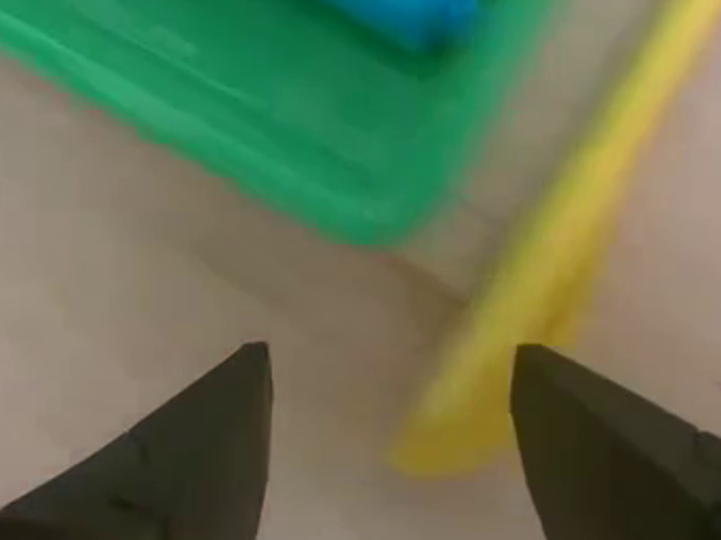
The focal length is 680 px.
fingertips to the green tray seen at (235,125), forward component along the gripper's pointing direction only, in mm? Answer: 39
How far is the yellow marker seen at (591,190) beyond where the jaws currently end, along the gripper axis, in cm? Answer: 2.4
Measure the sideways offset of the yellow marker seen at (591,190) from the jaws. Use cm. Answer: right 3.6
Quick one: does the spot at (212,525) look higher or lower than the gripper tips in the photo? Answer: lower
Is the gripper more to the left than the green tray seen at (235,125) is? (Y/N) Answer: N
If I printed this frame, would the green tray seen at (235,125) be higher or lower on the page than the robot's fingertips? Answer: higher
